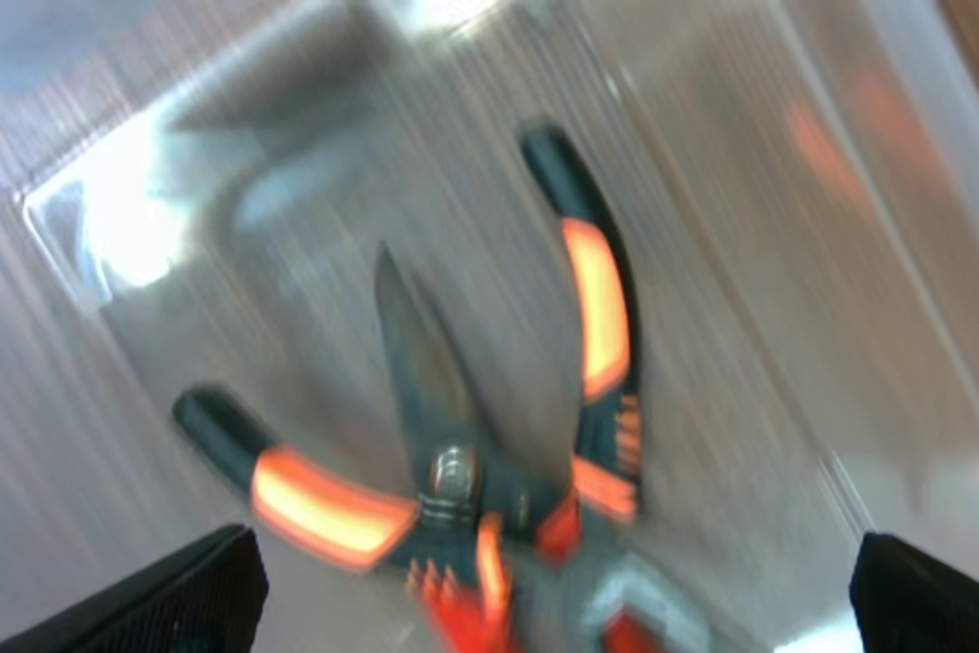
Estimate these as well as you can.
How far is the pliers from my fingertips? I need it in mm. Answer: 60 mm
